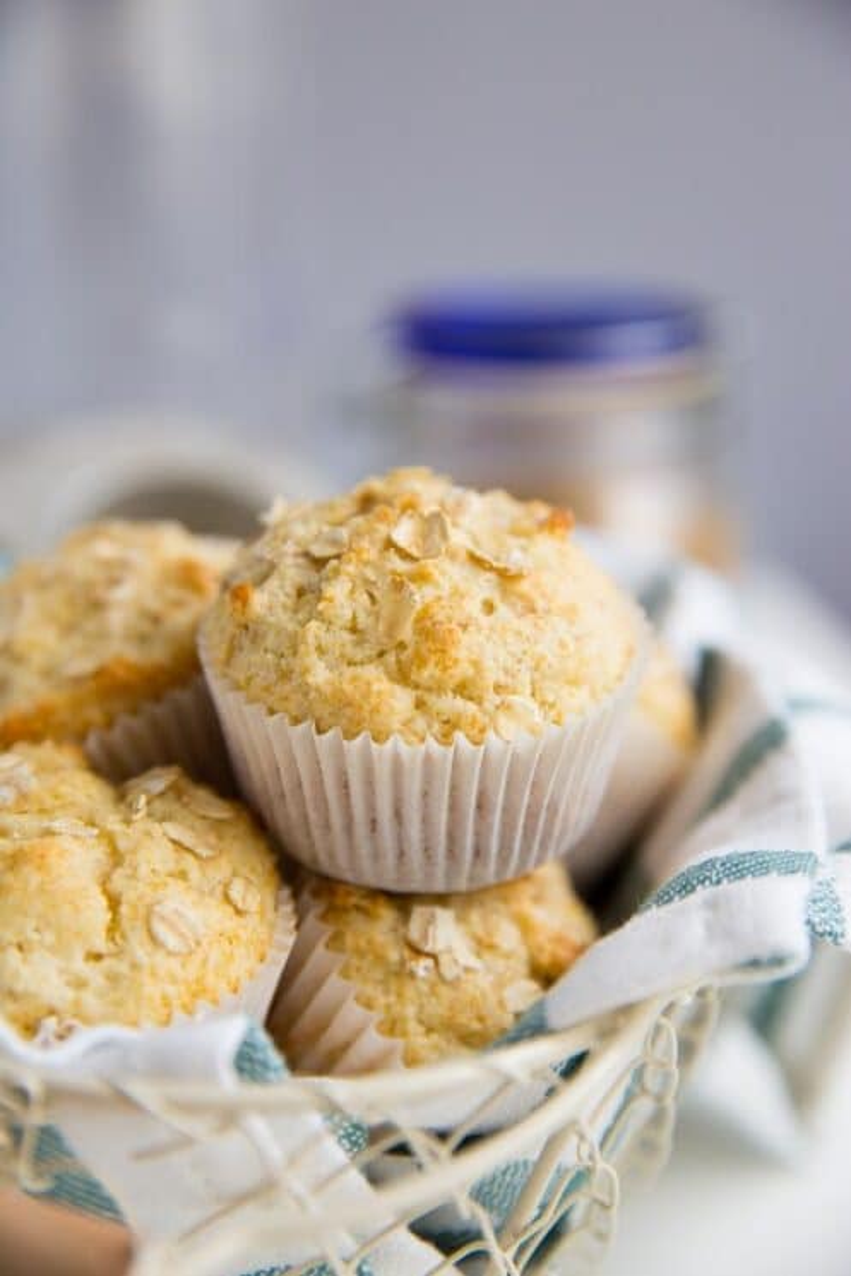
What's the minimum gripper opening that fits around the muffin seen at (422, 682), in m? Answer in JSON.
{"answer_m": 0.068}

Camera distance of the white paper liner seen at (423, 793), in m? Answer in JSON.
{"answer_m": 0.346}

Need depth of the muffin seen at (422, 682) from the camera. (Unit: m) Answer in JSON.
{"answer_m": 0.342}

